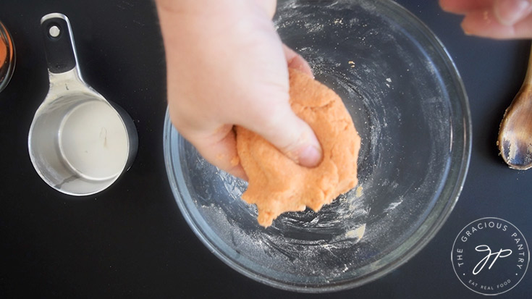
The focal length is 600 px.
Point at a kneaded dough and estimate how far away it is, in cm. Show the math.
Position in the image: (291, 176)
Opposite edges: (259, 222), (339, 96)
Span in pixels = sqrt((339 - 259)^2 + (222 - 96)^2) = 149 px
Physical span ≈ 9.8 cm
Distance from the camera = focal length * physical span / span in pixels = 600 * 9.8 / 149 = 39.5 cm
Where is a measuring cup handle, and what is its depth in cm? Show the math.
Position in the image: (58, 43)
Opposite edges: (53, 13), (64, 72)
Span in pixels = sqrt((64 - 53)^2 + (72 - 13)^2) = 60 px
Physical span ≈ 4.9 cm
Distance from the camera = focal length * physical span / span in pixels = 600 * 4.9 / 60 = 49.0 cm
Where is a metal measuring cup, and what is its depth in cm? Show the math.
Position in the image: (77, 123)
Opposite edges: (51, 14), (94, 192)
Span in pixels = sqrt((94 - 51)^2 + (192 - 14)^2) = 183 px
Physical span ≈ 15.8 cm
Distance from the camera = focal length * physical span / span in pixels = 600 * 15.8 / 183 = 51.8 cm
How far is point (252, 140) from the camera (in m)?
0.40
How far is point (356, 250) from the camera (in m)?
0.47
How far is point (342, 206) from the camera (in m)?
0.48
